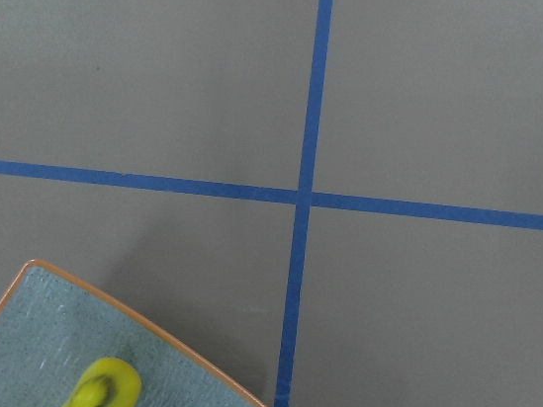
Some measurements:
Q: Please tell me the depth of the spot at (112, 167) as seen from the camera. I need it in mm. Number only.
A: 342
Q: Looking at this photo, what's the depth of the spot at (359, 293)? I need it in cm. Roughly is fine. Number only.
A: 32
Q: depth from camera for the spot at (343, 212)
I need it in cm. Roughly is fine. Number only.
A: 32
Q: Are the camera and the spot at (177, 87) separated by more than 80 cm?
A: nope
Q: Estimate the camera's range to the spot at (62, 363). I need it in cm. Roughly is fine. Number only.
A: 28
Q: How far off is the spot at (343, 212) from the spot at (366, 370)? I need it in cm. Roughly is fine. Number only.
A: 11
